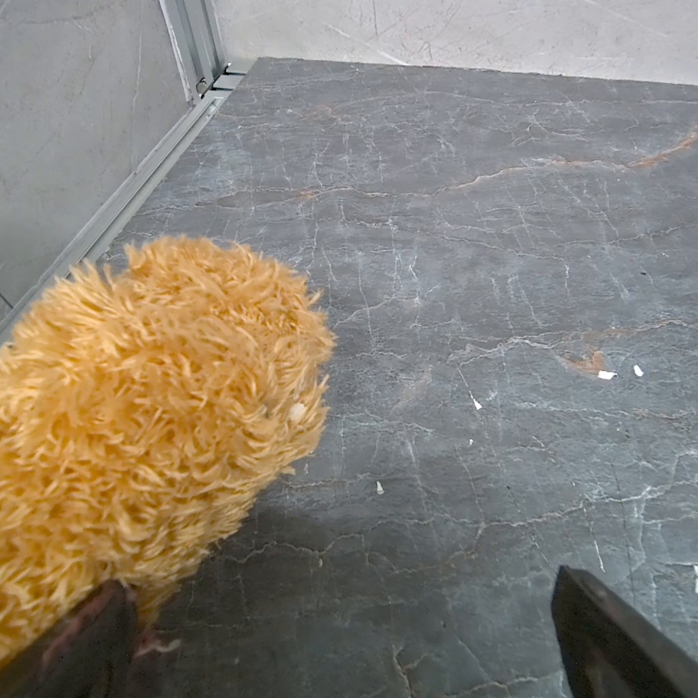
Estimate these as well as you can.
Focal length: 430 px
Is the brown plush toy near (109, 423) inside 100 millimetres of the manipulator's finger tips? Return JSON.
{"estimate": true}
